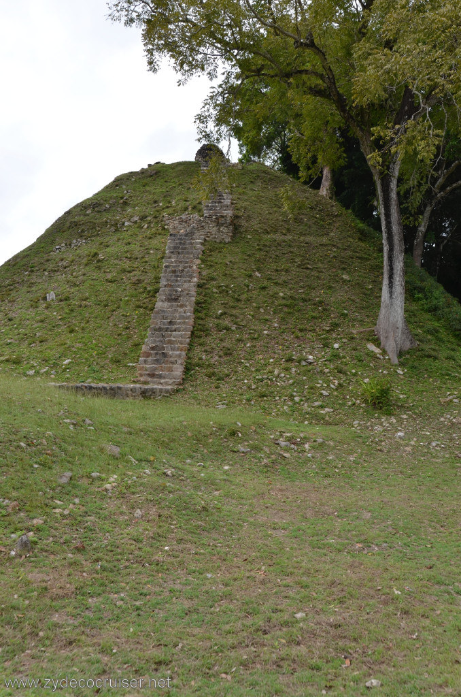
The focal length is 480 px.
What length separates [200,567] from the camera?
4.31 m

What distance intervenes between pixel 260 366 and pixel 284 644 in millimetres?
7955

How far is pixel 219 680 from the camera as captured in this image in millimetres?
2951

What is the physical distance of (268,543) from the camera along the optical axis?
16.1 feet

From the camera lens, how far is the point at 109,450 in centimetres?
620

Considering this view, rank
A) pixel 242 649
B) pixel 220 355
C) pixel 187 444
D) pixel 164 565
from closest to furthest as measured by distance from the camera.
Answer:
pixel 242 649 → pixel 164 565 → pixel 187 444 → pixel 220 355

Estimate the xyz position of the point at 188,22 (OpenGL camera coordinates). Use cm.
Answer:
(-96, 736, -1094)

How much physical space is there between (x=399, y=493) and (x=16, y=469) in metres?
4.84

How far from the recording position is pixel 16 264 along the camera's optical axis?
55.1 feet

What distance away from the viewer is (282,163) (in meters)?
25.5

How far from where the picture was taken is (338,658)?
316 centimetres

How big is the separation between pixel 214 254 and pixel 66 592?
40.2ft

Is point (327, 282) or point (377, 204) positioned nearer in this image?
point (327, 282)

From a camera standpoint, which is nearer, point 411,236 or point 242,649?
point 242,649

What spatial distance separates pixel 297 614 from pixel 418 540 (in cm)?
210

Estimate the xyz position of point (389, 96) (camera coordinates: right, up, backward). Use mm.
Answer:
(4006, 6339, -12219)

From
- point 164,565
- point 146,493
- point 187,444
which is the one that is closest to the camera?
point 164,565

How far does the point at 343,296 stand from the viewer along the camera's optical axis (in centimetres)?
1387

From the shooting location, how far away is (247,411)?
9.52 metres

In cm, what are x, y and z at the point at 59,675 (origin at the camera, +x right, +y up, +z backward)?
(-100, -192, -284)

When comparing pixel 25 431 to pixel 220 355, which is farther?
pixel 220 355

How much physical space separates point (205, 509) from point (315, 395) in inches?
205

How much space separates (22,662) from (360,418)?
7.56 m
